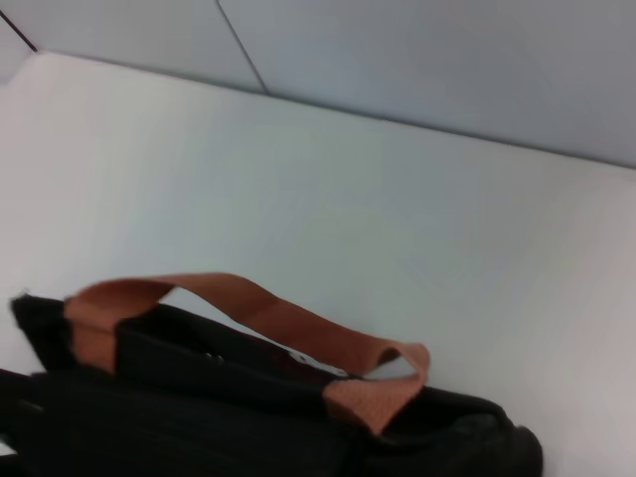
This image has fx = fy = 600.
the spot at (161, 52) depth (from camera): 68 centimetres.
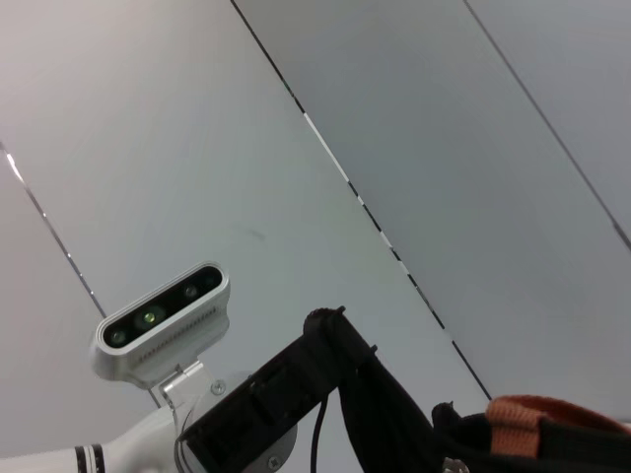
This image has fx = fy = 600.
the spot at (615, 320) depth (from camera): 70 centimetres.
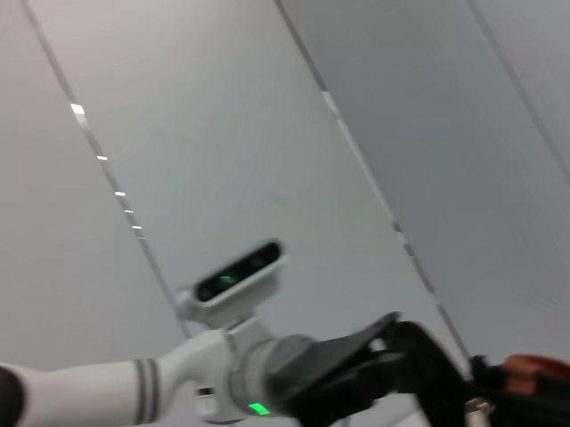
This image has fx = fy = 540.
the spot at (43, 52) depth (from camera): 95 centimetres.
